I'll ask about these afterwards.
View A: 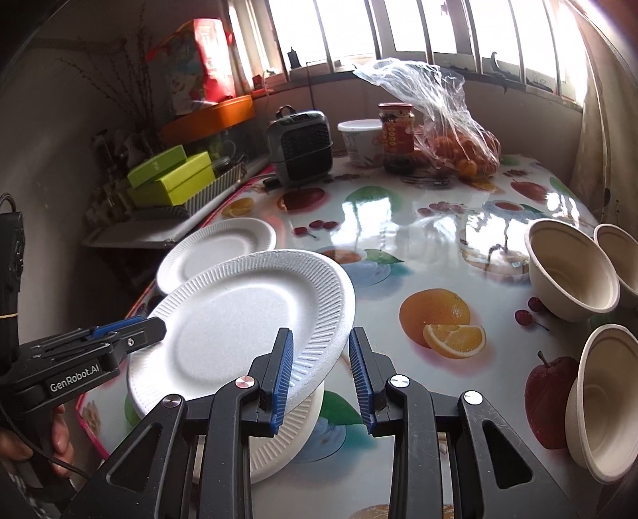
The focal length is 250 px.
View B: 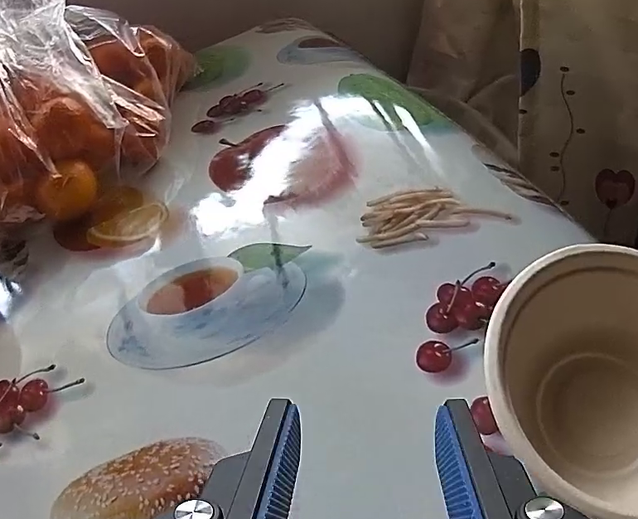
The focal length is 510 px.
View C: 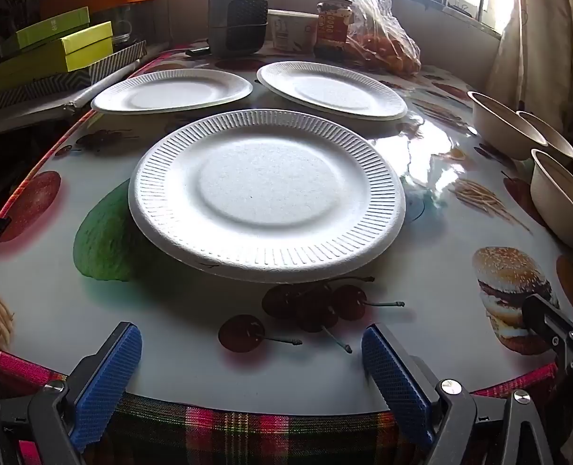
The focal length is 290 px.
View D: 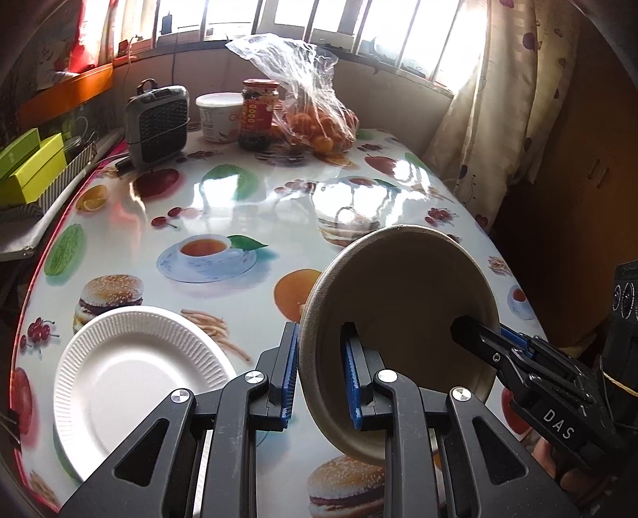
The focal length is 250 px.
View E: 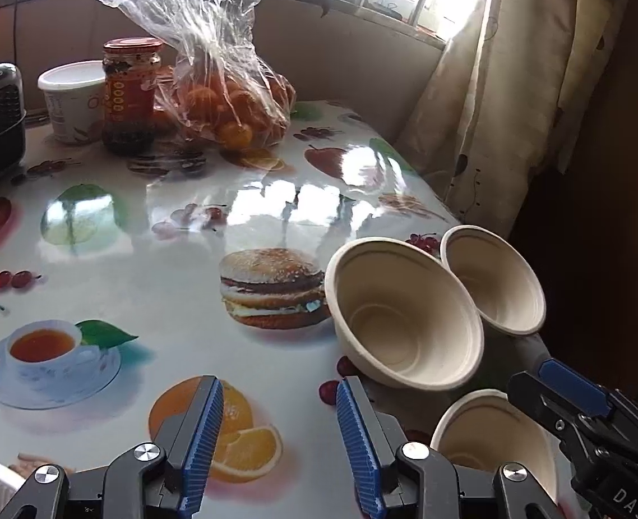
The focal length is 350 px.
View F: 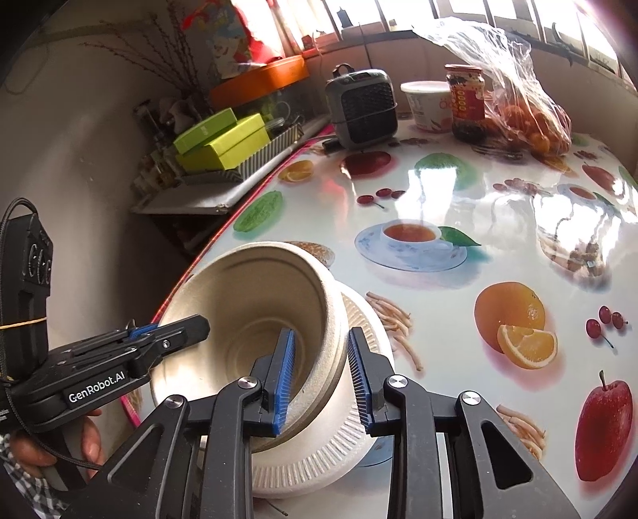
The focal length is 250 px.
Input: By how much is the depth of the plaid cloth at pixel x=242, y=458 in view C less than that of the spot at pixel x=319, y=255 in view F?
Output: 6.4 inches
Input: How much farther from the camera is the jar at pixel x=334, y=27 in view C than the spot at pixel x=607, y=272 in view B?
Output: 8.9 inches
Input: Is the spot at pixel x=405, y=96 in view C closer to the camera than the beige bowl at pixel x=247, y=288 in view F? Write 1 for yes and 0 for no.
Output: 0
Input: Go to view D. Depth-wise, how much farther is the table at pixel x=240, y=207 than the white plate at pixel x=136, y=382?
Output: 6.0 inches
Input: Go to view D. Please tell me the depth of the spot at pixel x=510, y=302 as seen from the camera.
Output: 11.3 inches
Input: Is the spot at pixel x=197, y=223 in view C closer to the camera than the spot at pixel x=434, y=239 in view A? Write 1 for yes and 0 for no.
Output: 1
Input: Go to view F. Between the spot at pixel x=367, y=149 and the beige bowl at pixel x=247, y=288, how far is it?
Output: 12.9 inches
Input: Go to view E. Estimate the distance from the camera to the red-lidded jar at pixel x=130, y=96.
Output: 11.8 inches
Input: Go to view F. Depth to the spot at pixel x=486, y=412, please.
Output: 2.1 inches
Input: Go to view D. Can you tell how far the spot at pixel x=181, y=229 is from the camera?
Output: 10.1 inches
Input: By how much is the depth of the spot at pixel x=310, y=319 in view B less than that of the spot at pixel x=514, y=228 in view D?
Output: 21.2 inches
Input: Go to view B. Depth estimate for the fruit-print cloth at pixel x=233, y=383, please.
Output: 9.1 inches
